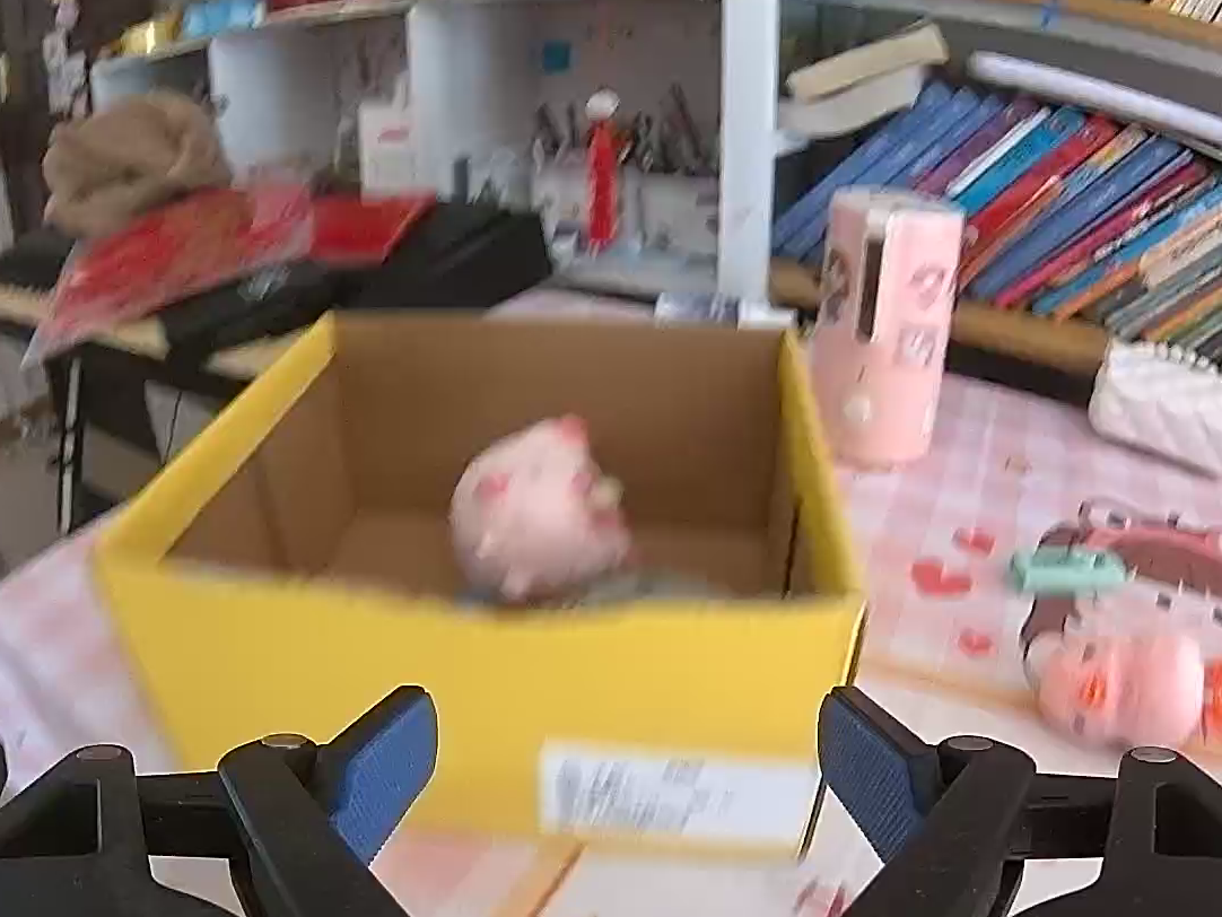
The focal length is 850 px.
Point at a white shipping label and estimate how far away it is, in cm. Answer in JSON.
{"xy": [593, 787], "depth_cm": 26.1}
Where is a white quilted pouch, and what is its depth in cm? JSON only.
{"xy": [1163, 400], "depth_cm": 50.6}
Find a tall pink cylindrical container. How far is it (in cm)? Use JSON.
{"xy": [893, 247], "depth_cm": 44.2}
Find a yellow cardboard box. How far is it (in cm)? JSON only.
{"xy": [367, 420], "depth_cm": 43.4}
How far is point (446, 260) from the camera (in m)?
0.745
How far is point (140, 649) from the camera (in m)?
0.249
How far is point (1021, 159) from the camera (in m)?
0.617
